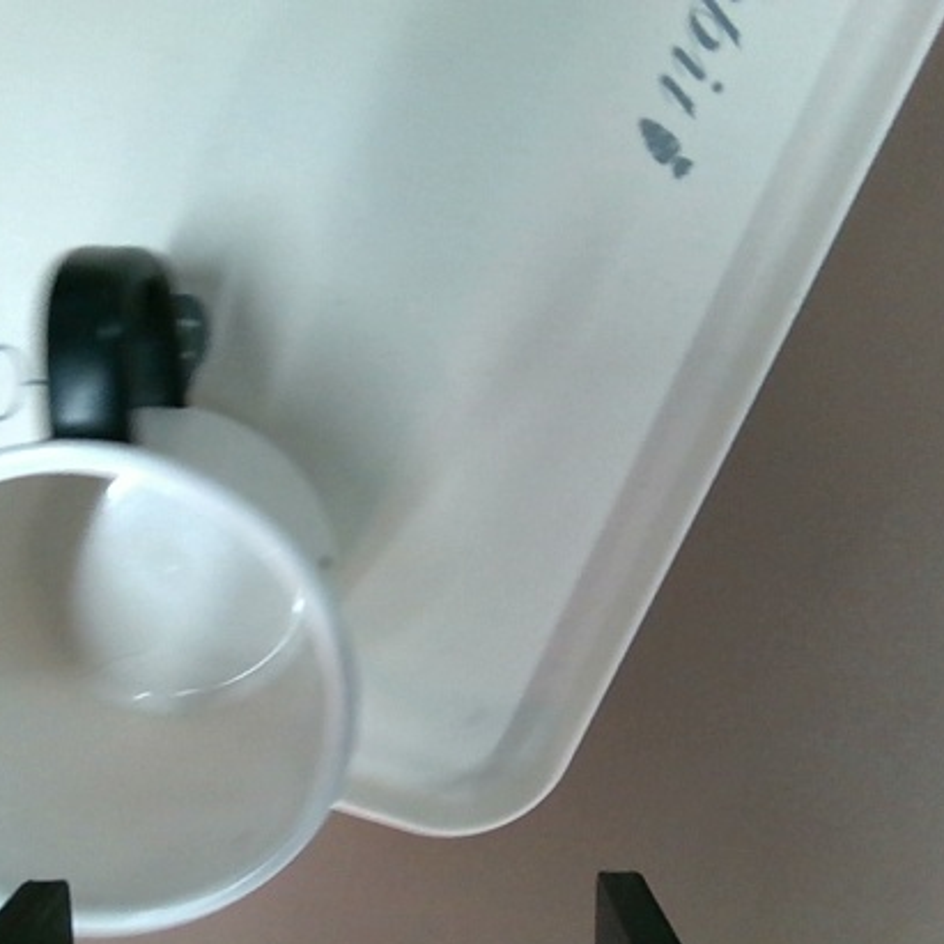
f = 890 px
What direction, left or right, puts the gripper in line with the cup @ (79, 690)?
To grasp the cup @ (79, 690), the jaws have to slide left.

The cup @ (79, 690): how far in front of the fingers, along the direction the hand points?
Projected onto the approach axis, the distance from the fingertips to the cup @ (79, 690) comes to 2.0 in.

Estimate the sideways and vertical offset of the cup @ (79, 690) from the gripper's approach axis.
The in-plane displacement from the gripper axis to the cup @ (79, 690) amounts to 2.6 in left and 1.1 in up.

